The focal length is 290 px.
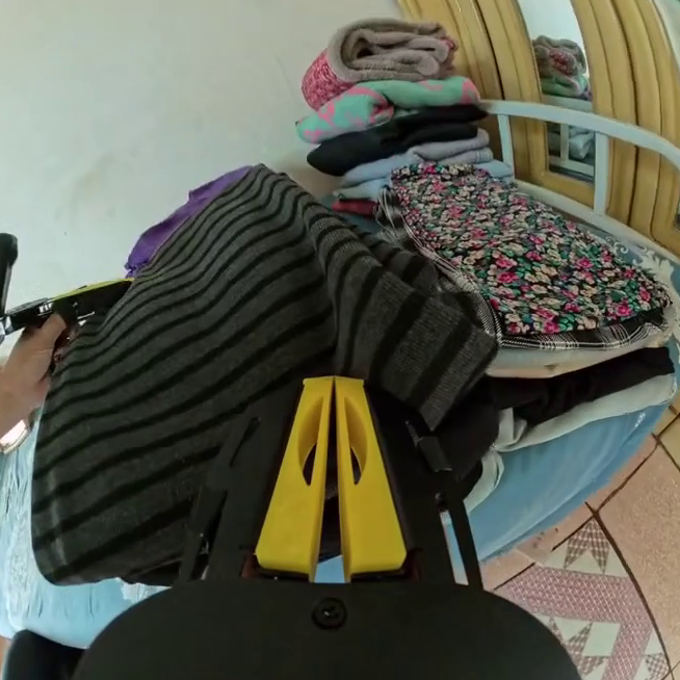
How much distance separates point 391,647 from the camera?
0.101 feet

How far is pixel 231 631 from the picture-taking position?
0.031 meters

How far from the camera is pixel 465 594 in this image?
0.039 metres

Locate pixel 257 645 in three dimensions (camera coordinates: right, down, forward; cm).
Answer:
(-1.4, 5.1, 3.0)

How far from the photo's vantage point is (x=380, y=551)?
5.4 cm

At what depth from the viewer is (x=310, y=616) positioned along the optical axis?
1.42 inches

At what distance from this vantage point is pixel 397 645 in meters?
0.031

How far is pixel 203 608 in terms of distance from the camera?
3.5 cm

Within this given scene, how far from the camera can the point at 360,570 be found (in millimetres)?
51

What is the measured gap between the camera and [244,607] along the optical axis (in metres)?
0.036
